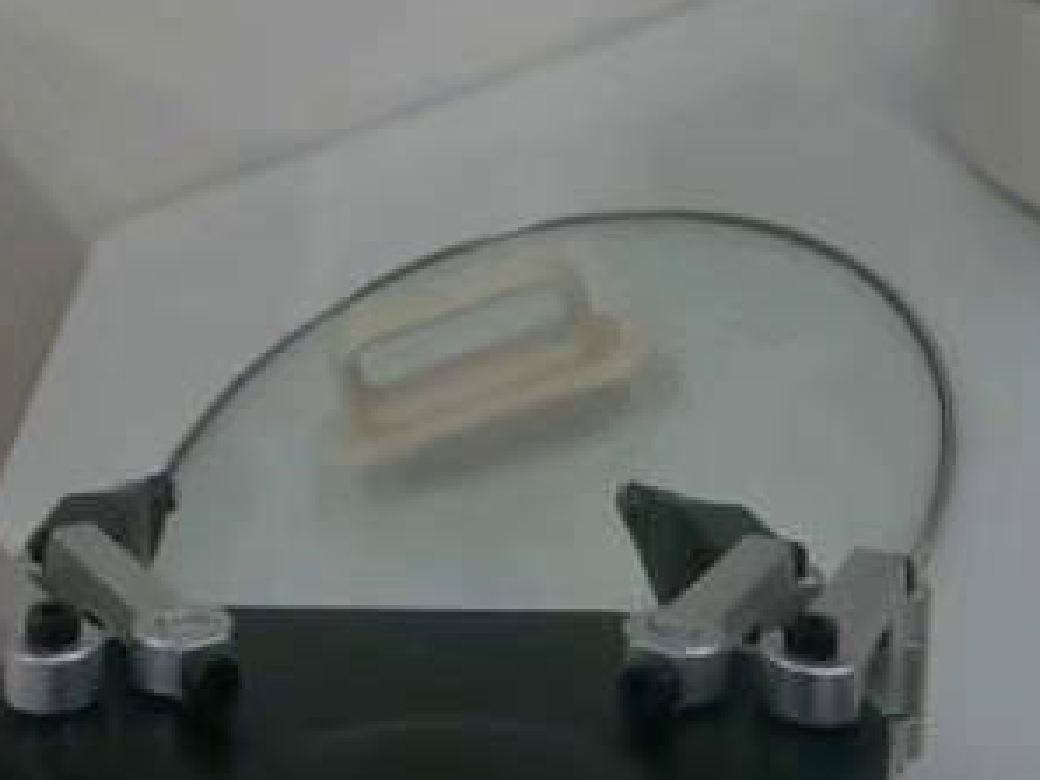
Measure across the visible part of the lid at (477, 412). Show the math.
True size: about 27.5 cm
Endpoints: (211, 412), (950, 412)
Apparent size = 950 - 211 = 739 px
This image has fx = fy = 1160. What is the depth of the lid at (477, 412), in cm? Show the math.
Distance = focal length * true size / apparent size = 1160 * 27.5 / 739 = 43.2 cm
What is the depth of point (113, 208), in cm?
71.5
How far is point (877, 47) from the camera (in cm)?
53.7
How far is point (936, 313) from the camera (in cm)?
37.8
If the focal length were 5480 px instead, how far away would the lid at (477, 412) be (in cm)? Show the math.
Distance = focal length * true size / apparent size = 5480 * 27.5 / 739 = 203.9 cm
